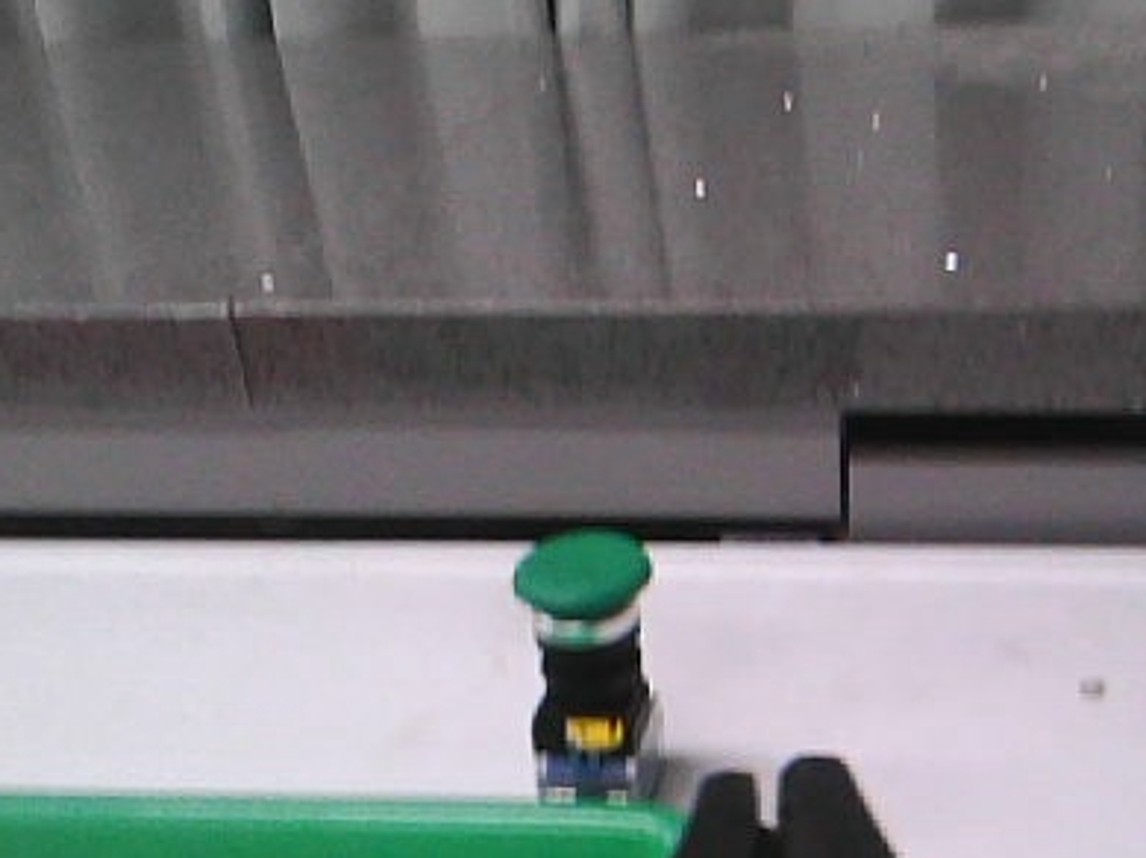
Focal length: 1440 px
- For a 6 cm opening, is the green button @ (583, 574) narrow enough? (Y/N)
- Y
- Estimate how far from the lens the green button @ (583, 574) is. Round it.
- ~15 in
